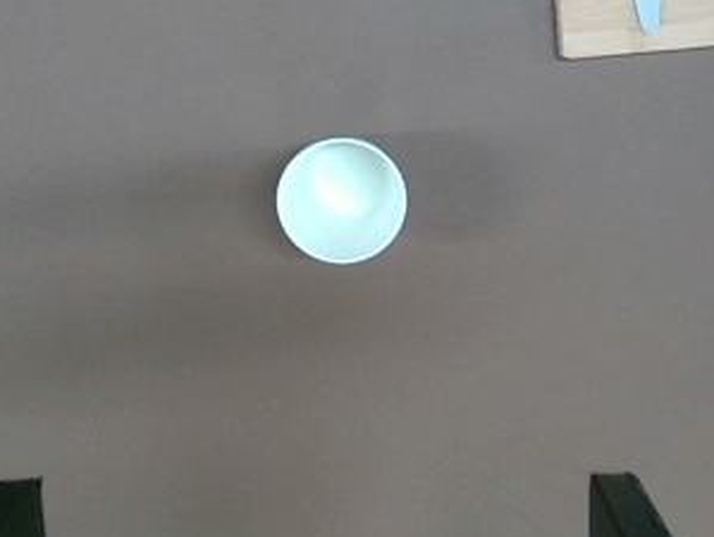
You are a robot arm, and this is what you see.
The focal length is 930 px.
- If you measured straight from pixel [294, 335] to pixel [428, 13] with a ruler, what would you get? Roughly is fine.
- 0.24 m
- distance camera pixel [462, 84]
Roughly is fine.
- 0.61 m
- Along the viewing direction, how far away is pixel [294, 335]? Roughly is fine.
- 0.66 m
